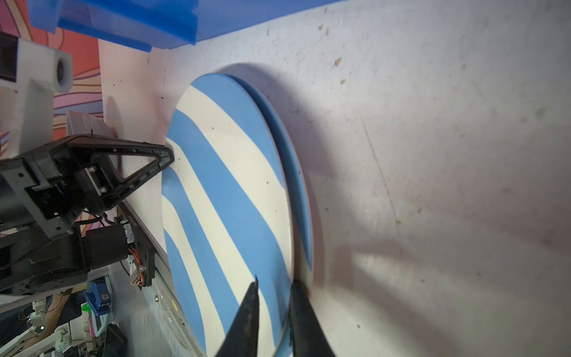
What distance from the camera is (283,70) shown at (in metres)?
0.113

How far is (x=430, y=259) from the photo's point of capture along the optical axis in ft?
0.260

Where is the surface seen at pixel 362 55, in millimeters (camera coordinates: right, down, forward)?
(37, -49, 86)

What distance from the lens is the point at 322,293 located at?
0.115 metres

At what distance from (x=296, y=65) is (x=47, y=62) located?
201mm

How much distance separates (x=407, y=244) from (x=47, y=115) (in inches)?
11.34

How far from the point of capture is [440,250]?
77mm

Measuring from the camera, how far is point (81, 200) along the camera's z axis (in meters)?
0.180

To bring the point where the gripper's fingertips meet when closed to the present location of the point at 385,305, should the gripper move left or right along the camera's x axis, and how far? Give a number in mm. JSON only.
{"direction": "right", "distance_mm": 53}

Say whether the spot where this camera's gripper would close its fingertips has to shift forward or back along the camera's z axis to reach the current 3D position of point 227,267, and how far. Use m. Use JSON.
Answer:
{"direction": "forward", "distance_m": 0.054}

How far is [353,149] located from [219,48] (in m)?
0.124

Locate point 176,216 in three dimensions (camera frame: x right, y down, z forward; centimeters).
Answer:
(-10.6, 3.9, 21.5)

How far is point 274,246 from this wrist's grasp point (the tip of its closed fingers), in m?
0.023

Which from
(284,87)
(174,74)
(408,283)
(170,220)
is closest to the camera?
(408,283)

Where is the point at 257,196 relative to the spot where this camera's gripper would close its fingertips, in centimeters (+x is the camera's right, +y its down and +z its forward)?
(-0.9, -4.0, 2.4)

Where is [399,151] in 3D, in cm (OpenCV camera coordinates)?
(5.1, -1.0, 8.1)

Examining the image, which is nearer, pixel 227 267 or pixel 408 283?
pixel 408 283

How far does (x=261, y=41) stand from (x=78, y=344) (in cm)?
141.6

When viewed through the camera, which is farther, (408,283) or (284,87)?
(284,87)

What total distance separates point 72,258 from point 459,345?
0.423 metres

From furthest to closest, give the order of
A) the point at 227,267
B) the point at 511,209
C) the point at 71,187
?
the point at 71,187
the point at 227,267
the point at 511,209

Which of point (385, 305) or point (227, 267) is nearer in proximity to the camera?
point (385, 305)

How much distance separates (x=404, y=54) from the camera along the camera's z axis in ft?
0.249

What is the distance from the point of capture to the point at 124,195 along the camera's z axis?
7.79 inches

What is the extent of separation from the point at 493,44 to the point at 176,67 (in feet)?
0.751

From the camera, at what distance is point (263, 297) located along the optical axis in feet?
0.400

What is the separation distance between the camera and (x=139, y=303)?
0.398 meters
